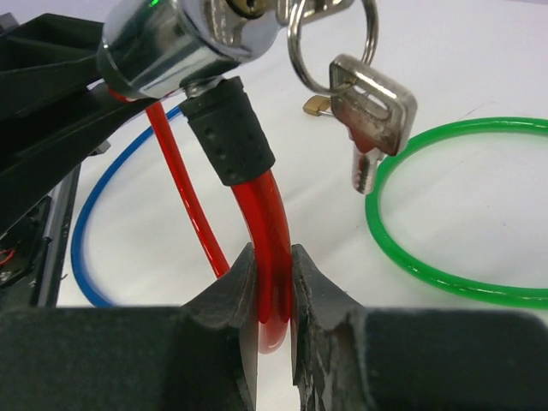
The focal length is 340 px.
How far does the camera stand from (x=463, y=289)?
0.711ft

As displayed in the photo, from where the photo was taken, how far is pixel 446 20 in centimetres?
47.2

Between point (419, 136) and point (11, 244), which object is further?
point (11, 244)

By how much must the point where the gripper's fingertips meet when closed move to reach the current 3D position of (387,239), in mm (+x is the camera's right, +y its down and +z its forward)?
(89, 5, 118)

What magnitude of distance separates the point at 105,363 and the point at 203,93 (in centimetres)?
7.4

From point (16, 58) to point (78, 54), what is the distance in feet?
0.097

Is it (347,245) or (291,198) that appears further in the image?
(291,198)

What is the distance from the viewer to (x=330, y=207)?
0.327 m

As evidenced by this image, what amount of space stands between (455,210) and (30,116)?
0.285 metres

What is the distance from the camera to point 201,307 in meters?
0.078

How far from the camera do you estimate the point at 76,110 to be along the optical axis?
0.149m

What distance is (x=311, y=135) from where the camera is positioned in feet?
1.372

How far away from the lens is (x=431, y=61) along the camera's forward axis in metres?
0.422

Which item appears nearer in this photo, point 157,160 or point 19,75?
point 19,75

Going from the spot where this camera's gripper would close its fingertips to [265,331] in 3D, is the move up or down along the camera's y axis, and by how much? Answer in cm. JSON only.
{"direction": "down", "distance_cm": 2.9}

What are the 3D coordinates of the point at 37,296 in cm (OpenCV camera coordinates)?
(-31.5, 11.5, 43.6)

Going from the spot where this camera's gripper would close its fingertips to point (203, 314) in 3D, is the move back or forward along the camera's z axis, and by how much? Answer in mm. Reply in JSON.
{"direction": "back", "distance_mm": 77}

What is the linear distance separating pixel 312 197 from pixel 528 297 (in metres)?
0.198

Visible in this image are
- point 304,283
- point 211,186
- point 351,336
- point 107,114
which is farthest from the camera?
point 211,186

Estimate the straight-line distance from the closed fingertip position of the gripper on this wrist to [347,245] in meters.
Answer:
0.156

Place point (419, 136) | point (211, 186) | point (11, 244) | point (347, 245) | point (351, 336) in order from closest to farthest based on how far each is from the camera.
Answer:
point (351, 336) → point (347, 245) → point (419, 136) → point (211, 186) → point (11, 244)

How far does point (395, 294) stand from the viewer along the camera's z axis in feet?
0.809

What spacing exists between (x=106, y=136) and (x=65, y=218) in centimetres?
48.2

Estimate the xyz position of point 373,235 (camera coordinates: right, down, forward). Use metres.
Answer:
(0.081, 0.021, 0.279)

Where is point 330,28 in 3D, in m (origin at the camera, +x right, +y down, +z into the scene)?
(0.098, -0.336, 0.618)

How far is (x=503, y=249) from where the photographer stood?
0.236 metres

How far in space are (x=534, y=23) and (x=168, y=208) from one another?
1.625ft
